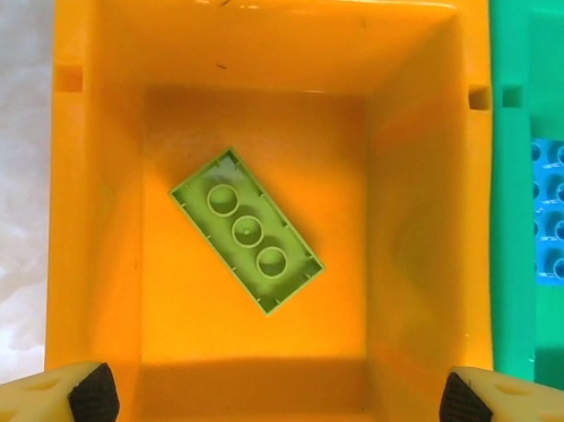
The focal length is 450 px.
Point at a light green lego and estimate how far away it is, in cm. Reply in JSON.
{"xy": [245, 231], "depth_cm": 18.3}
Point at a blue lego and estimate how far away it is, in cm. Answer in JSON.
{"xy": [553, 213], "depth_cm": 19.0}
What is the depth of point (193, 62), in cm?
16.0
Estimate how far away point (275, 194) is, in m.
0.194
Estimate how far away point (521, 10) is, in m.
0.129
